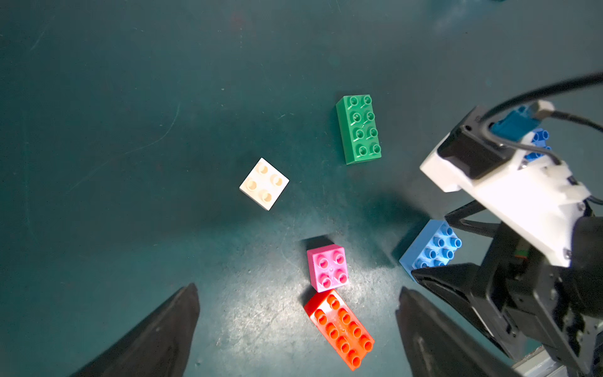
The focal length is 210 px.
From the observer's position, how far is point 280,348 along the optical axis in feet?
0.63

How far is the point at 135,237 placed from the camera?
0.561 ft

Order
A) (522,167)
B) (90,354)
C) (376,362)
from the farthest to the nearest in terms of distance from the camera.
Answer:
(376,362) → (90,354) → (522,167)

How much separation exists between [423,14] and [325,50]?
0.15m

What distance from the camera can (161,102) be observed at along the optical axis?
185mm

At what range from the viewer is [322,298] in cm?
19.2

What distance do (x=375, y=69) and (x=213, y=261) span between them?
0.26 m

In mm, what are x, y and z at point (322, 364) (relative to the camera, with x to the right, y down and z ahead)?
(22, 161, 200)

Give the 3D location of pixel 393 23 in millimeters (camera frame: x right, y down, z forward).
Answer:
(116, -183, 258)

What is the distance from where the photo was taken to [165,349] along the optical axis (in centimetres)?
7.7

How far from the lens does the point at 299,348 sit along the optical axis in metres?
0.20

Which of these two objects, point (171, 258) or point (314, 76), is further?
point (314, 76)

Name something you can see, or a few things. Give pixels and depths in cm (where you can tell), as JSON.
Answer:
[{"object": "short blue brick", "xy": [538, 143]}, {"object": "red brick", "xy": [339, 330], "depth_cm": 18.8}, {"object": "green brick", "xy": [359, 128], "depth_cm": 21.1}, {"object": "pink brick", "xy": [328, 267], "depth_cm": 18.9}, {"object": "cream brick", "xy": [263, 183], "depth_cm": 18.5}]

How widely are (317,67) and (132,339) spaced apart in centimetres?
24.0

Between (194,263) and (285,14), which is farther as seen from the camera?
(285,14)

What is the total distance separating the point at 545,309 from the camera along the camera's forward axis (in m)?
0.12

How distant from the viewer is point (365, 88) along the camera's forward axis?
0.24m

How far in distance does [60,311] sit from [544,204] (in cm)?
33.1
